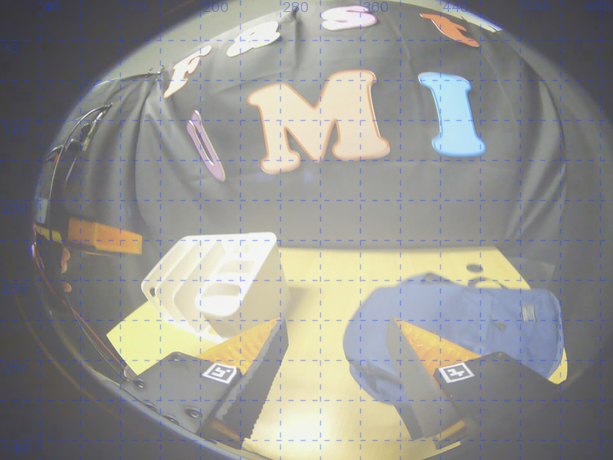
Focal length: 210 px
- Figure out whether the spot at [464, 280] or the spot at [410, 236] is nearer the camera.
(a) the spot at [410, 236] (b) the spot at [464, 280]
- b
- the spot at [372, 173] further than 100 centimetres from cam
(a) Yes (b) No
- b
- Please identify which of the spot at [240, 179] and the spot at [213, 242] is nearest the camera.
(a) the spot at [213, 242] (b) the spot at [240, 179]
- a
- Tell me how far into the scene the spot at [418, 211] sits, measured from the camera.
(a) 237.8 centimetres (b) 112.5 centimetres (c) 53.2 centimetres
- c
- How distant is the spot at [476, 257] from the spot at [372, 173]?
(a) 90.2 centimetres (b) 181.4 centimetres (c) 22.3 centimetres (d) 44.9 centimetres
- d
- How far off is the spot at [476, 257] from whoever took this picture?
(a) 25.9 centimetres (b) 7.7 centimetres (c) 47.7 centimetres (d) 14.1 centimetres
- c
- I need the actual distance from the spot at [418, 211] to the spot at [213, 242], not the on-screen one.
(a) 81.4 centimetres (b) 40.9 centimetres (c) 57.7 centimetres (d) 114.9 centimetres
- c
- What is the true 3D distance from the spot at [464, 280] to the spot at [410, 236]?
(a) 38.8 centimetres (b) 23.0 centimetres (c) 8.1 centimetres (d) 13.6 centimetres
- b
